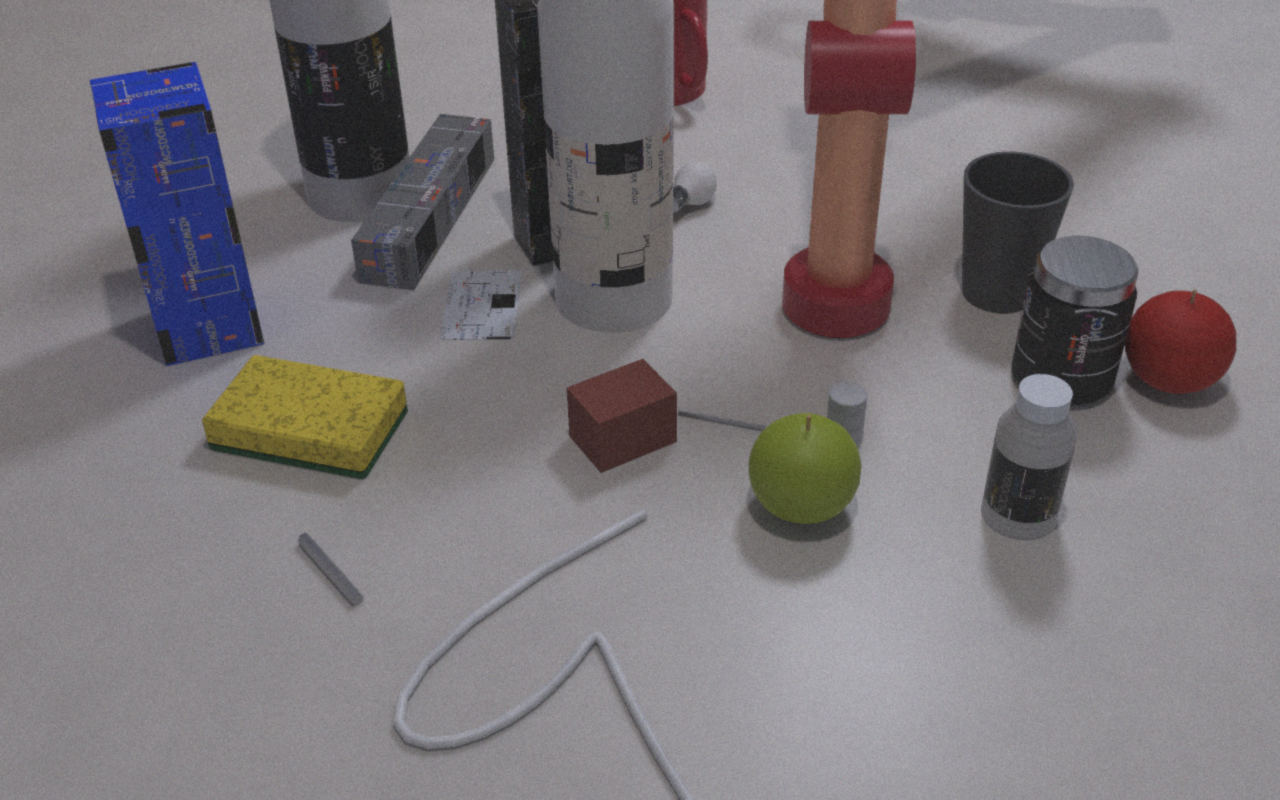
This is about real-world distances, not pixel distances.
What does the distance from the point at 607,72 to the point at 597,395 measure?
0.205m

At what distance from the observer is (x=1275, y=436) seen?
94.4cm

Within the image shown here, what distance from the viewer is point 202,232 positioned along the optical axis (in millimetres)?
962

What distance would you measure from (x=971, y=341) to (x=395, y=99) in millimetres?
480

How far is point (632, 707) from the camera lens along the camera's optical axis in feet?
2.538

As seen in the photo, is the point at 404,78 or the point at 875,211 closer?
the point at 875,211

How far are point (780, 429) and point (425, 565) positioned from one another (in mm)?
229

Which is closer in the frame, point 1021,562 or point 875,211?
point 1021,562

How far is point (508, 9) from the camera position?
98.3cm

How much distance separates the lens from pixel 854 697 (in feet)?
2.572

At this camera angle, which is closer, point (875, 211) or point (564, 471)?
point (564, 471)

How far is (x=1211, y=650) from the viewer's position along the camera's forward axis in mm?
806

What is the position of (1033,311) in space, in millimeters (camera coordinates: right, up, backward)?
(258, 58, -941)

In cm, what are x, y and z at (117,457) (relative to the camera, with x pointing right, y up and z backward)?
(-34.4, -3.8, -94.3)

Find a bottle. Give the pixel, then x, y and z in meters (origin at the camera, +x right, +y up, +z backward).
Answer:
(1030, 460), at (0.227, -0.035, -0.833)

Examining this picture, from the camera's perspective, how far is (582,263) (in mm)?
1007

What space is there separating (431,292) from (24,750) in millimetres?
449

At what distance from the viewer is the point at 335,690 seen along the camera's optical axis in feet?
2.599
